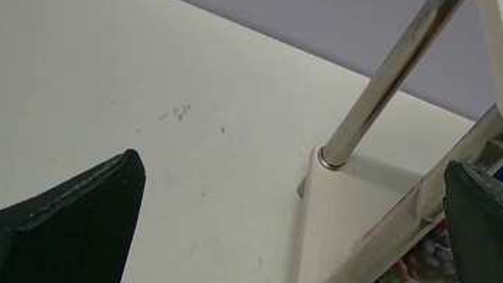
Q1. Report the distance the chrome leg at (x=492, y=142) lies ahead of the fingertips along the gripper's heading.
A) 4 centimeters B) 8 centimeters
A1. B

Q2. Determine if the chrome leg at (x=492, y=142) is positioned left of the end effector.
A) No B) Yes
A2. A

